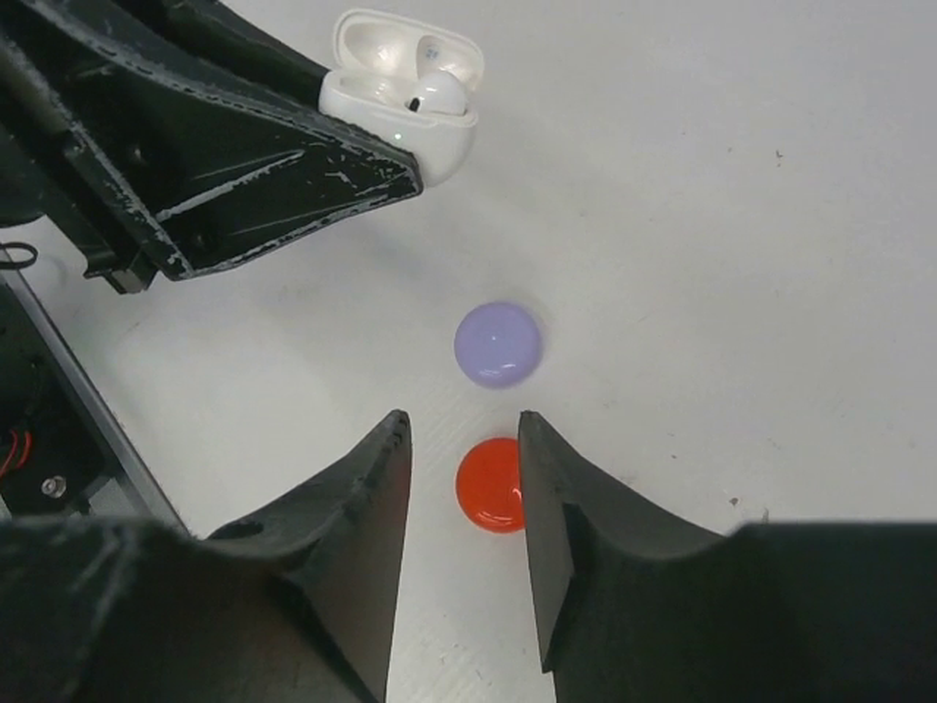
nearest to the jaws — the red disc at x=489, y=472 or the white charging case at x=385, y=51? the white charging case
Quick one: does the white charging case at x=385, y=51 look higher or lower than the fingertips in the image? higher
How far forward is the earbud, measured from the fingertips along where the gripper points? about 88 millimeters
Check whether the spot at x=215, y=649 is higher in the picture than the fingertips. no
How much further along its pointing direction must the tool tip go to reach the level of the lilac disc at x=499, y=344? about 124 millimeters
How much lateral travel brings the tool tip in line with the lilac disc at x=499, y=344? 17 millimeters right
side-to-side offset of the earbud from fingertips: 8 millimeters left
